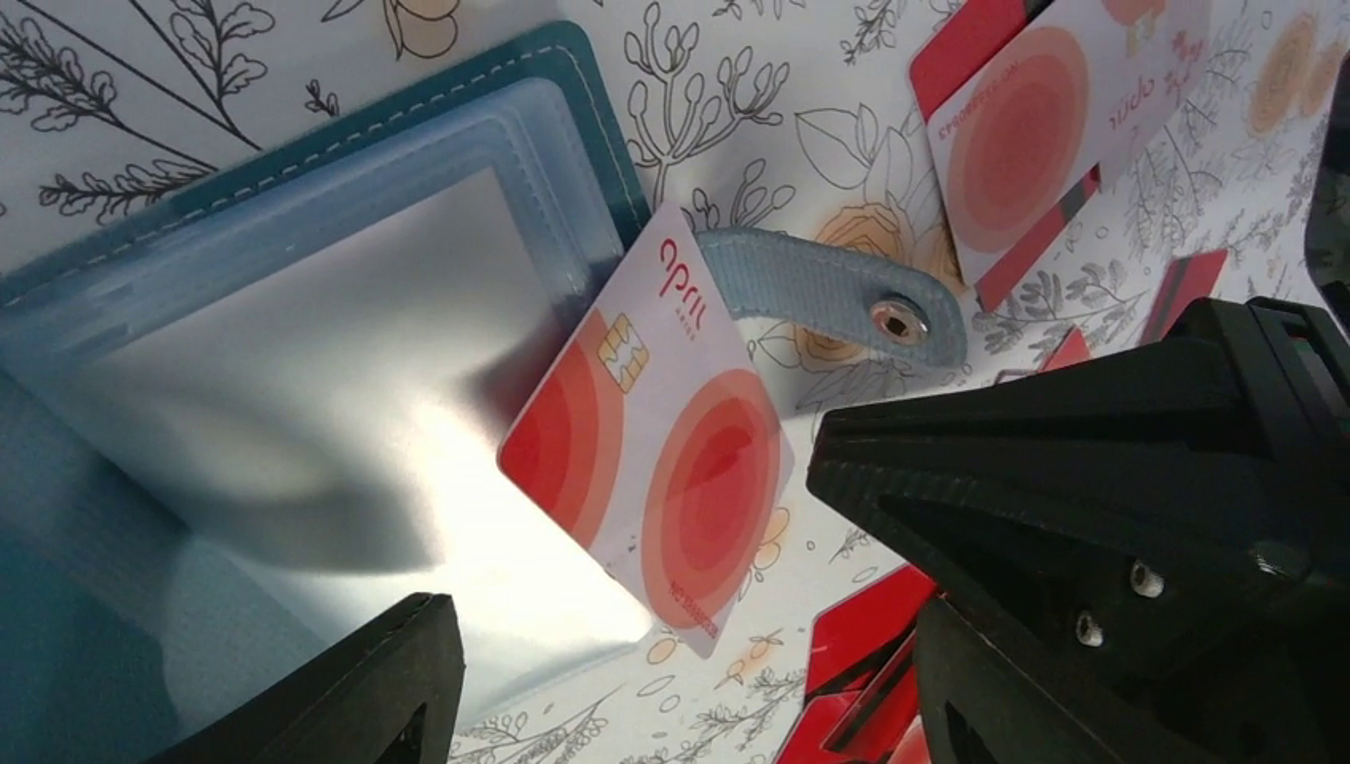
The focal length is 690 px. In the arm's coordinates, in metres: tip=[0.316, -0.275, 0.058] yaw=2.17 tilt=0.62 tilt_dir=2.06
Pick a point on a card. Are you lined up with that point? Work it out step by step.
Card: at (643, 454)
Where the gripper would land, going straight down: (604, 533)
Offset right in the picture ~ 0.011 m
Offset up in the picture ~ 0.008 m
Picture right, in the arm's axes = (cos(yaw), sin(yaw)) = (cos(2.17), sin(2.17)) = (-0.564, 0.826)
Picture up, in the arm's axes = (-sin(yaw), cos(yaw)) = (-0.826, -0.564)
Move = offset right * picture right + offset up * picture up = 0.011 * (-0.564, 0.826) + 0.008 * (-0.826, -0.564) = (-0.013, 0.005) m
Target = tip + move = (0.316, -0.275) + (-0.013, 0.005) = (0.303, -0.270) m
Length of the move = sqrt((-0.013)**2 + 0.005**2) = 0.014 m
Lined up (within 0.02 m)? 0.014 < 0.02, so yes
